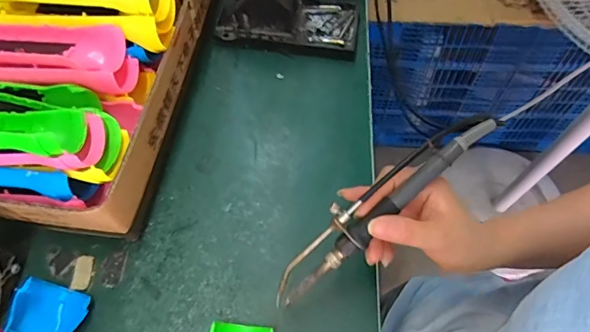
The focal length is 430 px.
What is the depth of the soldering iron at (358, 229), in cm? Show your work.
Edges: (276, 305), (485, 115)
Actual size across the line of sight ≈ 21.1 cm
Apparent size = √((485 - 276)² + (305 - 115)²) = 282 px
Depth = focal length · actual size / apparent size = 430 · 21.1 / 282 = 32.2 cm
